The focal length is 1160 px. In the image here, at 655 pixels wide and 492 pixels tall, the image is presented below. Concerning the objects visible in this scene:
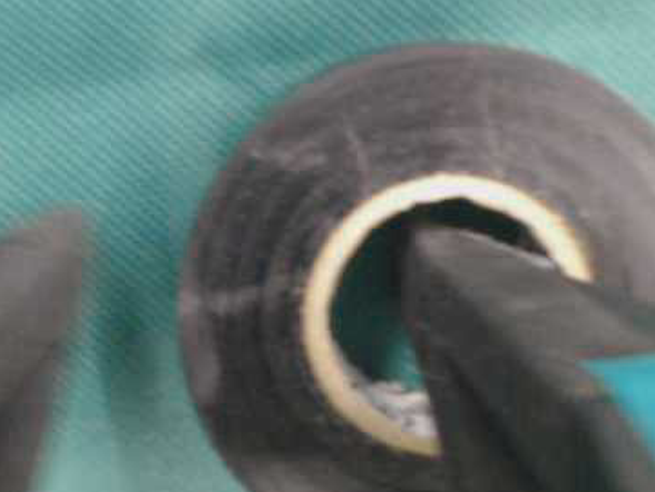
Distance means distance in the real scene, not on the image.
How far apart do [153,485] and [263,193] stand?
0.157 feet

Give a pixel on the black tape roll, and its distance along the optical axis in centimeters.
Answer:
(254, 291), 15.4 centimeters

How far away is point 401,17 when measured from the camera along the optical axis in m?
0.156

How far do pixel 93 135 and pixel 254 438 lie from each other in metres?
0.047

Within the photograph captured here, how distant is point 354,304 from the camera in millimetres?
169

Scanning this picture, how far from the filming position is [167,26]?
0.156 metres

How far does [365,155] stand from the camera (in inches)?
6.00

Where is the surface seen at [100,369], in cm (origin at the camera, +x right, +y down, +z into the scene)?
(-3.3, 1.8, 16.5)

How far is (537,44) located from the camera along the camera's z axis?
15.8 cm

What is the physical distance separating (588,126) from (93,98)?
6.7cm

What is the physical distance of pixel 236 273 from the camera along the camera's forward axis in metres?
0.154

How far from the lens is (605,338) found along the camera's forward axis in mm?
98

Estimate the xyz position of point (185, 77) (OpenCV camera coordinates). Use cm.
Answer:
(-1.9, -2.3, 15.7)

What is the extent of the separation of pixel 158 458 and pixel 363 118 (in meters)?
0.058

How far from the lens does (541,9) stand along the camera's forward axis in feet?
0.514
